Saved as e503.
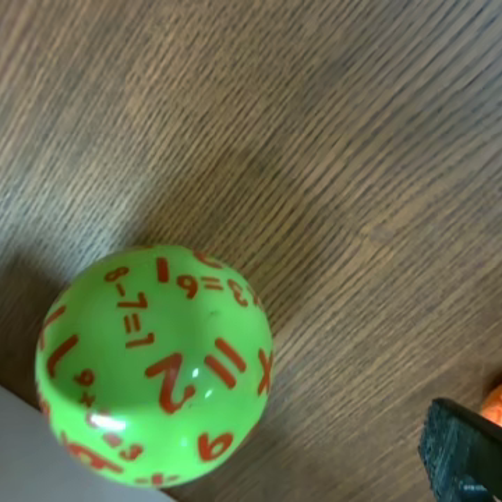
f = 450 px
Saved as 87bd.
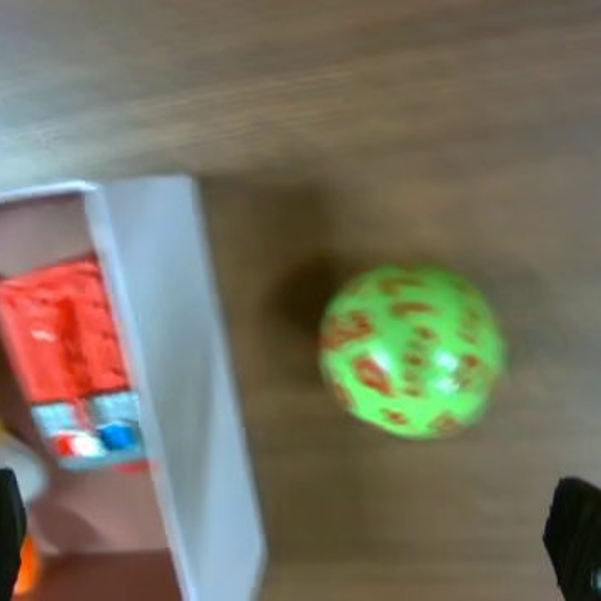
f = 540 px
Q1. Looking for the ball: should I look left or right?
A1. right

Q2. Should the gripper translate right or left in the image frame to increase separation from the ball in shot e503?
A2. right

